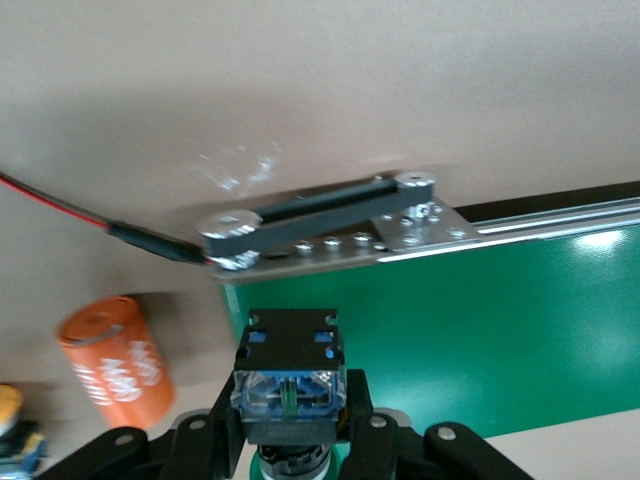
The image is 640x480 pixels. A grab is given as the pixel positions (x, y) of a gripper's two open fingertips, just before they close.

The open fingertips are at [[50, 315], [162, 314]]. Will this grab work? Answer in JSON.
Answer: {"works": true}

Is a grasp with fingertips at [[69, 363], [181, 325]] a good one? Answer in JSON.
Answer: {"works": true}

